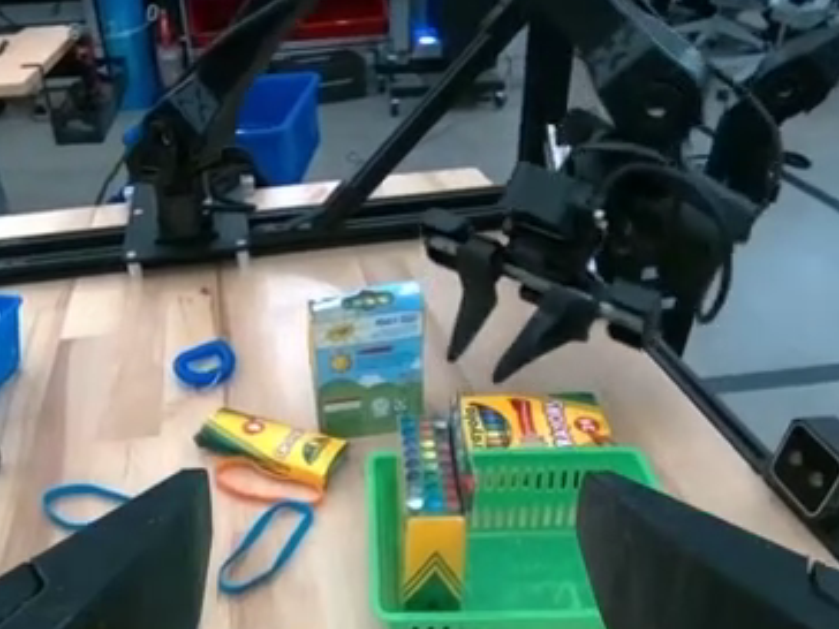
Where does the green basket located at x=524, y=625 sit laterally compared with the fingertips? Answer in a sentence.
That's 7.7 cm right.
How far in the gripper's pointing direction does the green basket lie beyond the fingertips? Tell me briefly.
Roughly 18.8 cm ahead of the tips.
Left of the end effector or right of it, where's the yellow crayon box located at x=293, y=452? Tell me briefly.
Should be left.
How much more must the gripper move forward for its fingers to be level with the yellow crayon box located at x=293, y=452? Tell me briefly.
Something like 34.3 cm.
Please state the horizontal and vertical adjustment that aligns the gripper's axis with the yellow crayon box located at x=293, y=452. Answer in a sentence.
Move 3.7 cm left and 15.4 cm down.
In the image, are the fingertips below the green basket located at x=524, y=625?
No.
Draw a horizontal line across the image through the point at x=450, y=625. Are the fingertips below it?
No.
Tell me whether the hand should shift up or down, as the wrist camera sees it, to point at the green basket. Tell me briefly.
Needs to go down.
